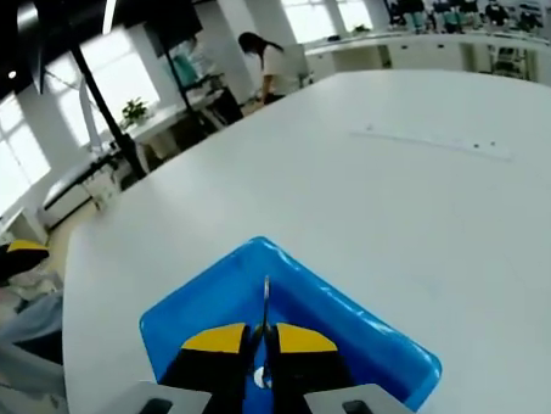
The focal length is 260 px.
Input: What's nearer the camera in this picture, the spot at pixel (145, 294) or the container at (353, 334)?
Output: the container at (353, 334)
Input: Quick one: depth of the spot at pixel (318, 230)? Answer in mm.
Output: 269 millimetres
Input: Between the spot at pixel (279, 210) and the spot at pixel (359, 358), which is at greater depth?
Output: the spot at pixel (279, 210)
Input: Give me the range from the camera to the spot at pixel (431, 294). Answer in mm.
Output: 165 millimetres
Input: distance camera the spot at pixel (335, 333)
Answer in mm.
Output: 160 millimetres
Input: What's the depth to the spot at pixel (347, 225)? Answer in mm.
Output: 260 millimetres
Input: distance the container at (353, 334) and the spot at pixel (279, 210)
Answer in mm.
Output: 201 millimetres
